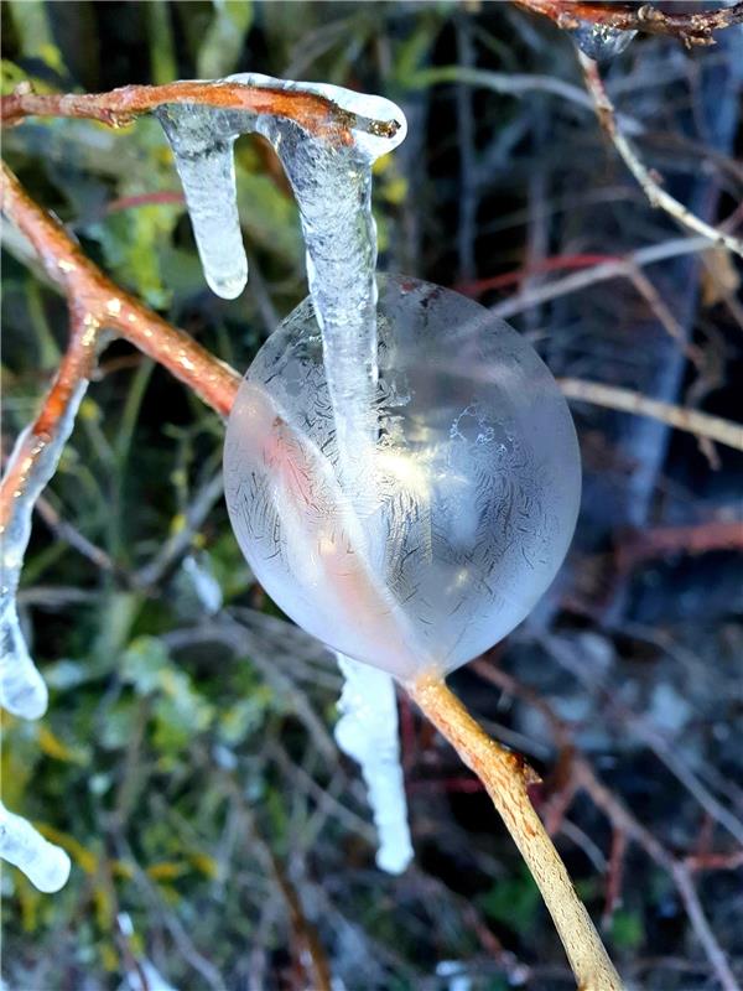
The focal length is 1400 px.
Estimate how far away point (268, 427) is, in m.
0.144
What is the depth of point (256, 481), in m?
0.145
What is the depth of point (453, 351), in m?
0.143
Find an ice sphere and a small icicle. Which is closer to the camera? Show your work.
Ice sphere: at (414, 484), depth: about 14.0 cm
Small icicle: at (375, 756), depth: about 18.1 cm
Comparison: 14.0 < 18.1
Answer: ice sphere
